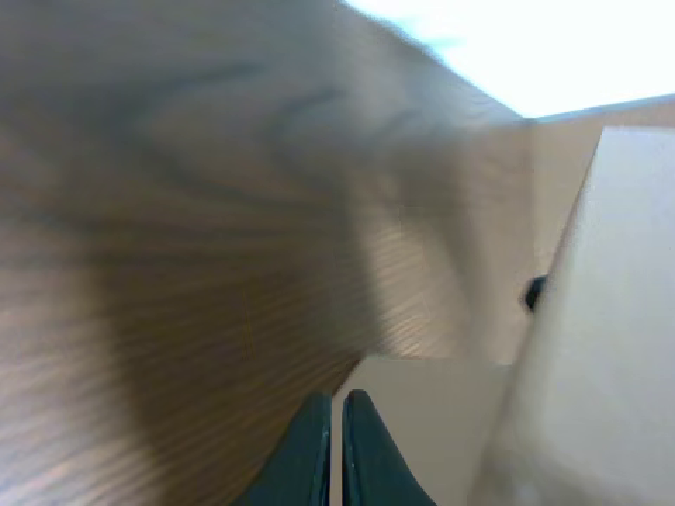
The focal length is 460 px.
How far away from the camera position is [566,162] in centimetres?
86.9

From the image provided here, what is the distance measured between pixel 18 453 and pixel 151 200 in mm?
96

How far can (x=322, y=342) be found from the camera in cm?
27.8

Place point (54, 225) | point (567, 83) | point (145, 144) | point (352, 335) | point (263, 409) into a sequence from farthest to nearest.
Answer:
point (567, 83), point (352, 335), point (263, 409), point (145, 144), point (54, 225)

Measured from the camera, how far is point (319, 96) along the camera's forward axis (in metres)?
0.29

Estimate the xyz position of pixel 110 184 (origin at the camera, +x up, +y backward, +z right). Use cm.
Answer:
(2.5, -16.6, -8.3)

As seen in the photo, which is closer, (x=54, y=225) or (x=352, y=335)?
(x=54, y=225)

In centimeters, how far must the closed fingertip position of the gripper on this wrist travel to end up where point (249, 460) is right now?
14.8

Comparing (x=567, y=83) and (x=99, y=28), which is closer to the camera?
(x=99, y=28)

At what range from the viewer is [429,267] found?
43.1cm

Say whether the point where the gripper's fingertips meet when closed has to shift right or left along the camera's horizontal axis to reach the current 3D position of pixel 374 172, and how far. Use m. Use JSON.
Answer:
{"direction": "right", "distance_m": 0.029}

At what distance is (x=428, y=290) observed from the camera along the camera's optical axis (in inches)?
16.76

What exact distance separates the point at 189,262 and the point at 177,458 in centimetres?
8.1

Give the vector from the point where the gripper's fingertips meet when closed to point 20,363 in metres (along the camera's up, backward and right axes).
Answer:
(0.000, -0.044, -0.096)

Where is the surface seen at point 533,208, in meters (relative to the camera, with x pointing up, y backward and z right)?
(0.088, -0.905, 0.389)

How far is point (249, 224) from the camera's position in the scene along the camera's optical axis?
228mm

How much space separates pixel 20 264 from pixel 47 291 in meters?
0.01

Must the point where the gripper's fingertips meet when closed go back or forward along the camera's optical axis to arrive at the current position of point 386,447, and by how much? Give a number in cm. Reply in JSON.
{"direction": "back", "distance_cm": 2.6}

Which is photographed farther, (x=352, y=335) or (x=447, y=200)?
(x=447, y=200)

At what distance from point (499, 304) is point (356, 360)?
40.4 centimetres

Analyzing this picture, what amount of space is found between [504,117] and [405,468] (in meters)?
0.75

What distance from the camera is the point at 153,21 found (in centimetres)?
18.4

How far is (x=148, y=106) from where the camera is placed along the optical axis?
0.18m

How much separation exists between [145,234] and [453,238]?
375mm

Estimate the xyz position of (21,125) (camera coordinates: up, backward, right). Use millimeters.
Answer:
(40, -142, -99)

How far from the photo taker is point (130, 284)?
6.75 inches

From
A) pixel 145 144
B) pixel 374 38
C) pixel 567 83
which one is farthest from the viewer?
pixel 567 83
